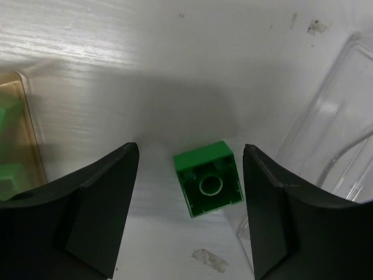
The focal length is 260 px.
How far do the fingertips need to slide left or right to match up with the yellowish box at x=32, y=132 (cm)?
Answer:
left by 8.2
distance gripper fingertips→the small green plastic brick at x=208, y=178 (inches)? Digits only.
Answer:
0.8
